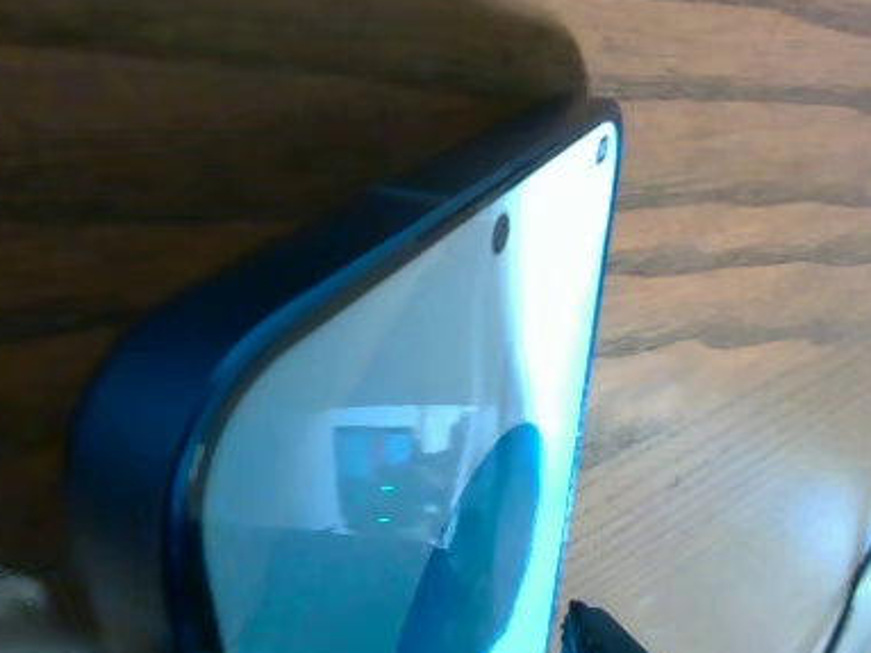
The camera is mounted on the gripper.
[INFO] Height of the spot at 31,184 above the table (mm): 0
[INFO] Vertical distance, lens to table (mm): 63
